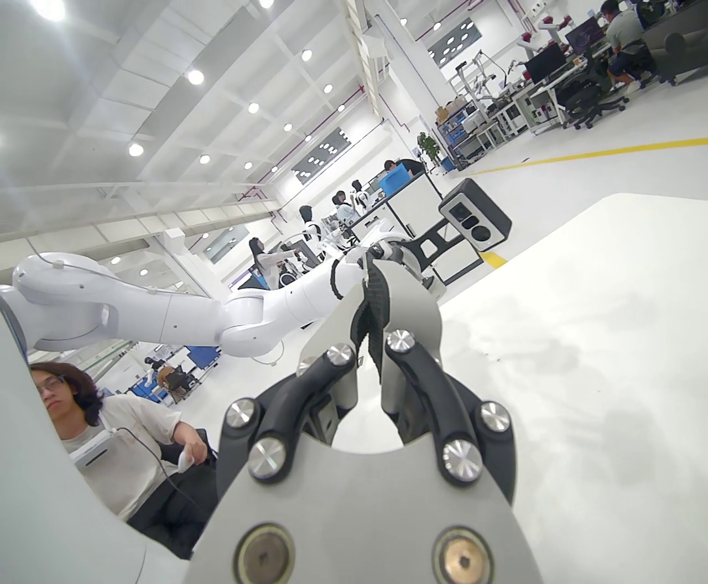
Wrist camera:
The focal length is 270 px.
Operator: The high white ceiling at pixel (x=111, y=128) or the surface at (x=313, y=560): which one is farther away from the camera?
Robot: the high white ceiling at pixel (x=111, y=128)
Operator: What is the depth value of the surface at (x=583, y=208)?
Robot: about 177.7 centimetres
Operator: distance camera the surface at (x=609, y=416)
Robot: about 21.2 centimetres
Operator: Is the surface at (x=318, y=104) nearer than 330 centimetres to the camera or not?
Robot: no
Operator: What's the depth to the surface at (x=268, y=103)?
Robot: about 453.1 centimetres
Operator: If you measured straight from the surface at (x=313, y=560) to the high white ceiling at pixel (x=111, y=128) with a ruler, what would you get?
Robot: about 466.5 centimetres
